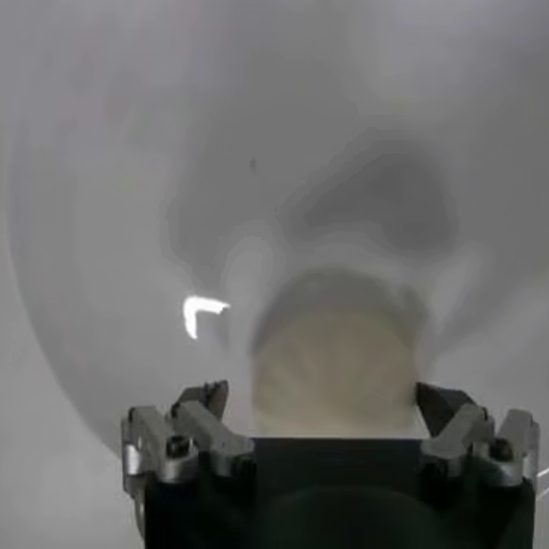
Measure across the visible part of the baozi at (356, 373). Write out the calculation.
True span ≈ 8.3 cm
Endpoints: (254, 373), (416, 373)
Apparent span = 416 − 254 = 162 px
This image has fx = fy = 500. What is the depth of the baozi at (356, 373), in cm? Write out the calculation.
Depth = focal length × true span ÷ apparent span = 500 × 8.3 ÷ 162 = 25.6 cm
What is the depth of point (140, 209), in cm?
23.8
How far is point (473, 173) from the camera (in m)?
0.236
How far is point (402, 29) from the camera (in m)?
0.226
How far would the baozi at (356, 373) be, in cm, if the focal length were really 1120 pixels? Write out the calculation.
Depth = focal length × true span ÷ apparent span = 1120 × 8.3 ÷ 162 = 57.4 cm
